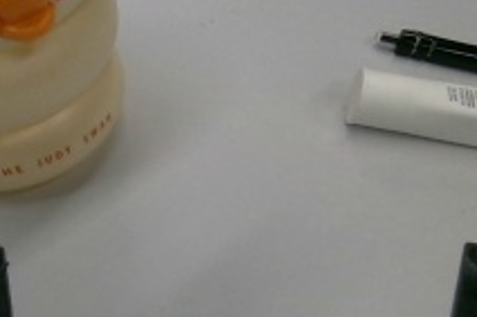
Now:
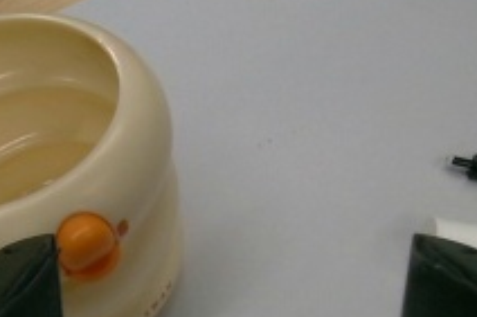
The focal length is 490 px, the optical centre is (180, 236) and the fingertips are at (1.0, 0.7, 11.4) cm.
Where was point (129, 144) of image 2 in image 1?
out of view
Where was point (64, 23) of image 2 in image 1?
out of view
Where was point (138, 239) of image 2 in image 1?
[75, 29]
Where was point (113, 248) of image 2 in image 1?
[47, 7]
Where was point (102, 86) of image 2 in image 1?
out of view
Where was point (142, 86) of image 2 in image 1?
out of view
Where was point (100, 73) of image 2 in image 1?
out of view
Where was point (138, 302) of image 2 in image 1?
[76, 124]
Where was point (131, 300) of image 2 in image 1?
[68, 120]
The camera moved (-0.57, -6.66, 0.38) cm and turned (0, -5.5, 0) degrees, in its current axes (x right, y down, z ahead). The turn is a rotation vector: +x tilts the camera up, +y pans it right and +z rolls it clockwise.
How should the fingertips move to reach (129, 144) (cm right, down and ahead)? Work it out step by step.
Same point in image 1: out of view, so can't triangulate
Estimated depth: about 13.6 cm
Right of the camera = (x - centre x) * depth / focal length = (129 - 180) * 13.6 / 490 = -1.4 cm
Down from the camera = (y - centre y) * depth / focal length = (144 - 236) * 13.6 / 490 = -2.6 cm
From the fingertips = (right, down, depth) - fingertips = (-1.4, -2.6, 13.6) - (1.0, 0.7, 11.4) = (-2.4, -3.3, 2.2) cm
Between the fingers? no
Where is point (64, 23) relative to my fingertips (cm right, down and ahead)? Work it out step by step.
Same point in image 1: out of view, so can't triangulate
Estimated depth: about 16.0 cm
Right of the camera = (x - centre x) * depth / focal length = (64 - 180) * 16.0 / 490 = -3.8 cm
Down from the camera = (y - centre y) * depth / focal length = (23 - 236) * 16.0 / 490 = -7.0 cm
From the fingertips = (right, down, depth) - fingertips = (-3.8, -7.0, 16.0) - (1.0, 0.7, 11.4) = (-4.8, -7.7, 4.6) cm
Between the fingers? no
